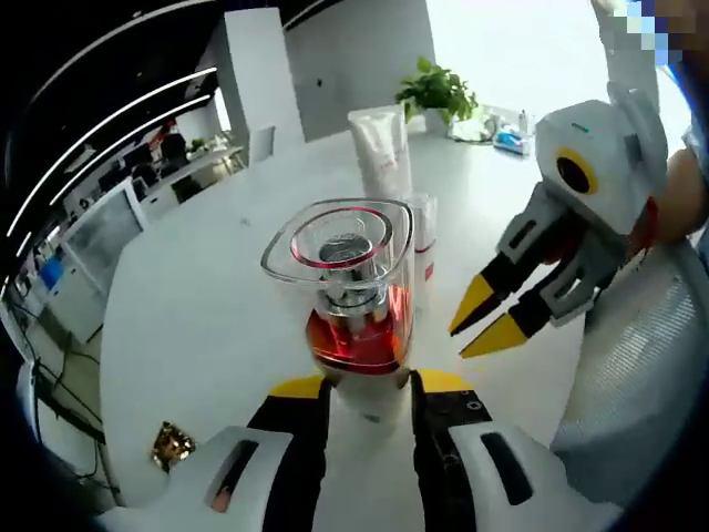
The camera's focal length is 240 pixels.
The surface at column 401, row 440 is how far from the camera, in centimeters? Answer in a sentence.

The surface at column 401, row 440 is at a depth of 14 cm.

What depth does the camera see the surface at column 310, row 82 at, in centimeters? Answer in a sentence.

From where the picture was taken, the surface at column 310, row 82 is about 258 cm away.

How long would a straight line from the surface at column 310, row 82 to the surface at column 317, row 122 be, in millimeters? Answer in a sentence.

The straight-line distance between the surface at column 310, row 82 and the surface at column 317, row 122 is 663 mm.

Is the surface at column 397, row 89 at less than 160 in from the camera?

Yes

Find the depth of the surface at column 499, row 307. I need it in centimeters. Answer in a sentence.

The depth of the surface at column 499, row 307 is 21 cm.

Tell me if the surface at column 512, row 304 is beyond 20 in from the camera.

No

